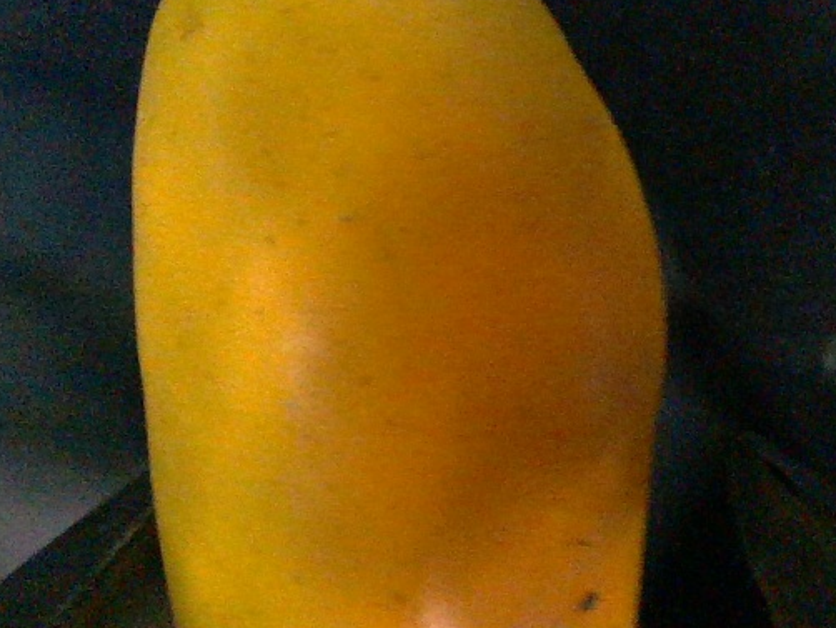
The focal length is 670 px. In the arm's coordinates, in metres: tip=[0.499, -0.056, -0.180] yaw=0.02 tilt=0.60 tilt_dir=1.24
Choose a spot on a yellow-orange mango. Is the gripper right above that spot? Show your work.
Yellow-orange mango: at (395, 330)
Spot straight below the gripper: (472, 453)
Error right in the picture: about -0.020 m
Error up in the picture: about 0.018 m
Picture right, in the arm's axes = (cos(yaw), sin(yaw)) = (cos(0.02), sin(0.02)) = (1.000, 0.020)
Picture up, in the arm's axes = (-sin(yaw), cos(yaw)) = (-0.020, 1.000)
Move = error right * picture right + error up * picture up = -0.020 * (1.000, 0.020) + 0.018 * (-0.020, 1.000) = (-0.020, 0.018) m
Goal = tip + move = (0.499, -0.056) + (-0.020, 0.018) = (0.479, -0.038) m
Distance to move = sqrt((-0.020)^2 + 0.018^2) = 0.027 m
Lined up (within 0.02 m)? 0.027 >= 0.02, so no
